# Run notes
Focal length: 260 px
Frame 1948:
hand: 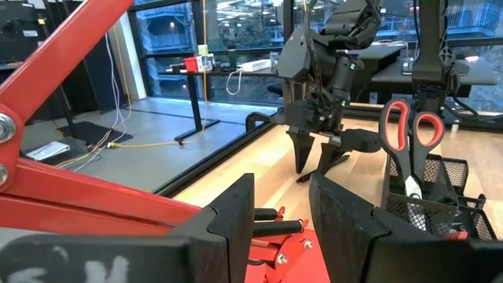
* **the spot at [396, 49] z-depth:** 109 cm.
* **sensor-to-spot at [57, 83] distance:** 8 cm.
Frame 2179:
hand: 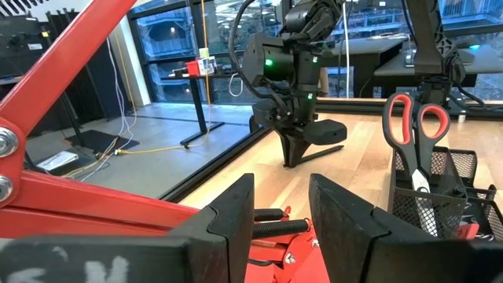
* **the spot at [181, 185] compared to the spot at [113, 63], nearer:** The spot at [181, 185].
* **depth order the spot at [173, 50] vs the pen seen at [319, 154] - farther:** The spot at [173, 50].
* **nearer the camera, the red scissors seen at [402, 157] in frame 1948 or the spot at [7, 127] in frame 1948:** The spot at [7, 127] in frame 1948.
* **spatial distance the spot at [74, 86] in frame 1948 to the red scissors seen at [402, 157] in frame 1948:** 435 cm.
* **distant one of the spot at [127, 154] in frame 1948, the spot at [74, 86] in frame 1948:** The spot at [74, 86] in frame 1948.
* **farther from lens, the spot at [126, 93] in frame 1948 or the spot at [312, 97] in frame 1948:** The spot at [126, 93] in frame 1948.
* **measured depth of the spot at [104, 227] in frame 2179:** 10 cm.
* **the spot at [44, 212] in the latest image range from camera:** 9 cm.
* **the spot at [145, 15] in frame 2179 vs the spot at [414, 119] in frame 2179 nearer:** The spot at [414, 119] in frame 2179.
